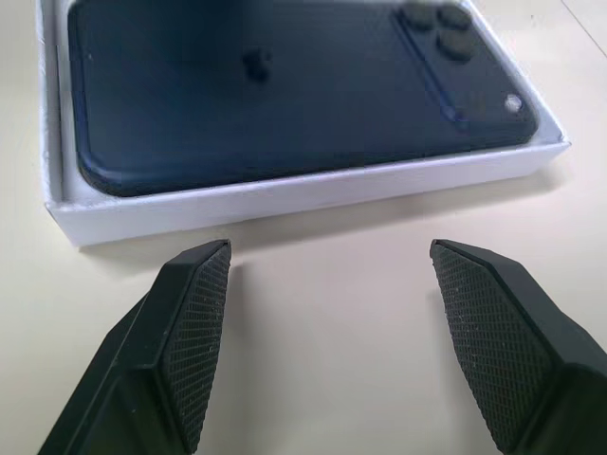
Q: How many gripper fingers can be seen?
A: There are two gripper fingers in view.
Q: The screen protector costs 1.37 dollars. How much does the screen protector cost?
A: The screen protector costs 1.37 dollars.
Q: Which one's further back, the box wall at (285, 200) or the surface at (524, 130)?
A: The surface at (524, 130).
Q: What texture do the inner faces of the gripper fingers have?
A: They have a fine, grid-like texture.
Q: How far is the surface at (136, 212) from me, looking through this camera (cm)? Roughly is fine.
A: About 10 centimetres.
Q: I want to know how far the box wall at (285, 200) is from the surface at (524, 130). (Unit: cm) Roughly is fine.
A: About 10 centimetres.
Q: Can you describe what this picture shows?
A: A dark smartphone lies back up in an open white box on a pale surface, with two black gripper fingers reaching in from the bottom of the view.
